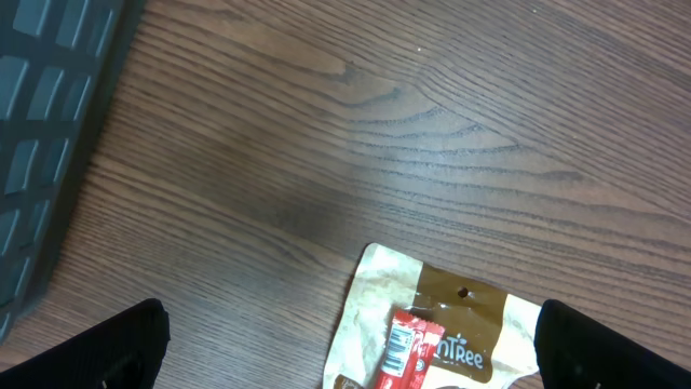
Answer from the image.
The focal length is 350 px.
Query: how far left right up down to get on the red wrapper at (416, 334)
(A) left: 1.8 in; up: 4.4 in (B) left: 1.8 in; down: 4.4 in (C) right: 1.8 in; down: 4.4 in (D) right: 1.8 in; up: 4.4 in
Result: (C)
Query: What direction, left or right, puts the gripper in line with the brown snack pouch at (488, 319)?
(A) right (B) left
Result: (A)
Query: Tell me how much farther the gripper must advance to line up with the brown snack pouch at (488, 319).
(A) 4.7 in (B) 2.3 in
Result: (A)
Query: What's the z-distance of the red wrapper at (416, 334) from the camera?
(A) 14.8 in (B) 3.4 in (C) 9.1 in (D) 5.5 in
Result: (C)
